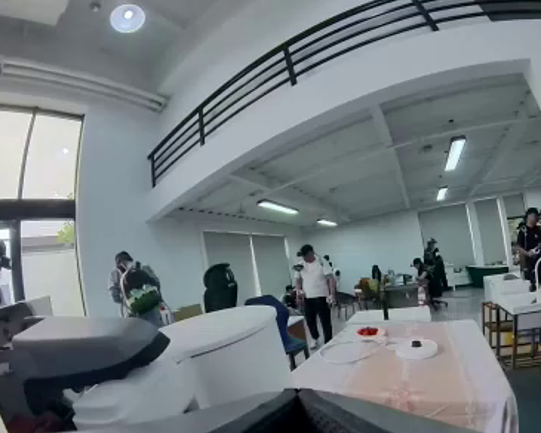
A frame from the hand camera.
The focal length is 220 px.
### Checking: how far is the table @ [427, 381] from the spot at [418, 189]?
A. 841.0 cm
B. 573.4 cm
B.

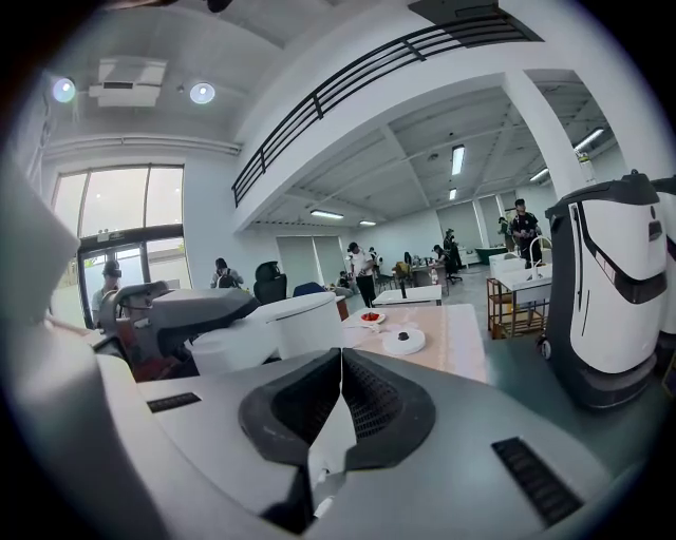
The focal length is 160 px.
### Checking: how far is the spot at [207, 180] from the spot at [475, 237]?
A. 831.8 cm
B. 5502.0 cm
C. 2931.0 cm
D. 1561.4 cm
A.

